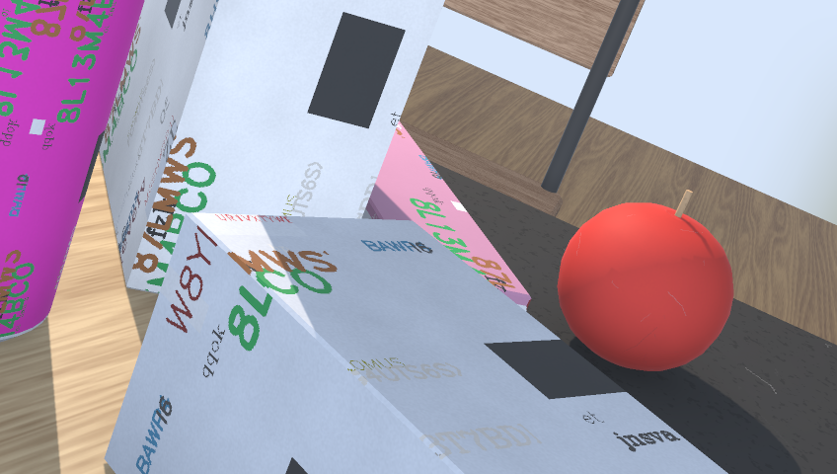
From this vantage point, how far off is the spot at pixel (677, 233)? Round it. 19 inches
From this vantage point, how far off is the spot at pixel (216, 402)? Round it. 12 inches
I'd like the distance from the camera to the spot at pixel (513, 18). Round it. 86 inches
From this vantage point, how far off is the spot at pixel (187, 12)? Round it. 17 inches
